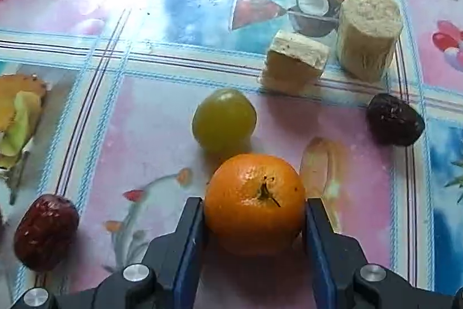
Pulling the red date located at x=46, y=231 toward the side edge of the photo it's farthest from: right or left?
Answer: right
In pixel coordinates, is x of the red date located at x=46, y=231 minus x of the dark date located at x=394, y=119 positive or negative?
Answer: negative
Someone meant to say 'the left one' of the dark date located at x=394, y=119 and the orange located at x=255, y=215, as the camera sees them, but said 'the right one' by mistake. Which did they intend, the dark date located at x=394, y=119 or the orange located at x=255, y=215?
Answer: the orange
